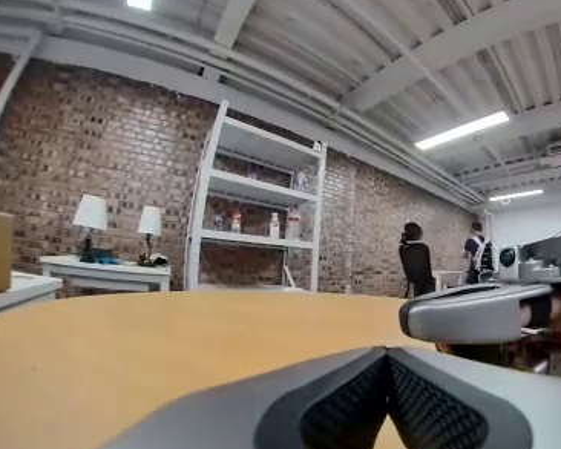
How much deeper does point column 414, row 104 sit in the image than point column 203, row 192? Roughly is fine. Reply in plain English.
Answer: Depth difference is 80 centimetres.
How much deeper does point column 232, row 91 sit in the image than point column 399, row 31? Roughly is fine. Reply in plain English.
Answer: Depth difference is 84 centimetres.
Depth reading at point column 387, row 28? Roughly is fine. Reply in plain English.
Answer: It's about 160 centimetres away.
